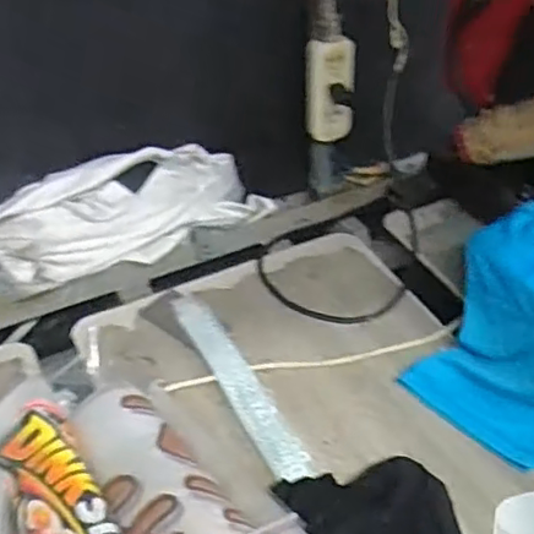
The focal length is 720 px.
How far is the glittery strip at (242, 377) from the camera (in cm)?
82.0
